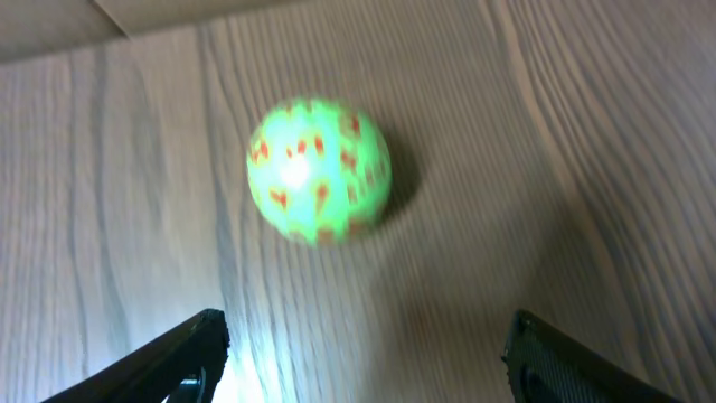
In camera coordinates, the surface at (265, 179) has a depth of 5.8 inches.
The picture puts the surface at (364, 253) at a depth of 7.8 inches.
The range from the camera to the surface at (517, 302) is 7.4 inches.
From where the picture was taken, the surface at (145, 315) is about 7.5 inches away.
Looking through the camera, the surface at (625, 340) is about 7.1 inches away.
The z-distance from the camera to the surface at (638, 366) is 6.9 inches.
